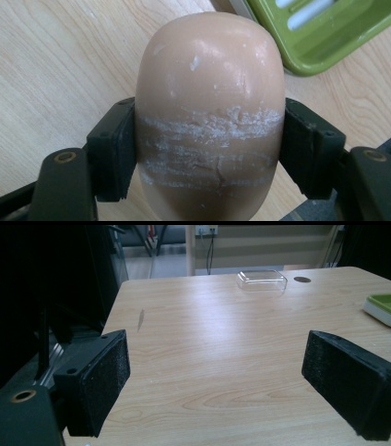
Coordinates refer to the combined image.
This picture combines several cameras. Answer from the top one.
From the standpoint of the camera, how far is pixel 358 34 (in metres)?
0.13

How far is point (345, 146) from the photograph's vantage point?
0.614 feet

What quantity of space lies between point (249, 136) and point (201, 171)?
2.1 centimetres

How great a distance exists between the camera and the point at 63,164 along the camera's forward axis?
0.207 feet

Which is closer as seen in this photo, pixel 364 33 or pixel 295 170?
pixel 295 170

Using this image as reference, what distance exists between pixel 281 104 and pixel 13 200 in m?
0.09

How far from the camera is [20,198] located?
2.39 inches

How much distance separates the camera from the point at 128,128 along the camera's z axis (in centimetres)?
8.1

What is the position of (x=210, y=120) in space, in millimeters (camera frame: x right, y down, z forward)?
(5, 3, 74)

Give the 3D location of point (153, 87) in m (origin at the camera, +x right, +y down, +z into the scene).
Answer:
(-0.014, -0.008, 0.076)

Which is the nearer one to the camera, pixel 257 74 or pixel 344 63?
pixel 257 74

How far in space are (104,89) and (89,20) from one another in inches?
1.79

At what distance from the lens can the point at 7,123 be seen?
151 mm

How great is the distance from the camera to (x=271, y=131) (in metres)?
0.08

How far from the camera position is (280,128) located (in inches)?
3.31

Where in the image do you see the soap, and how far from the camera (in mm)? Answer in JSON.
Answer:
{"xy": [209, 110], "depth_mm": 73}

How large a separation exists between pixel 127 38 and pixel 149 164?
0.320ft

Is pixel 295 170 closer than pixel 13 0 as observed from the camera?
Yes
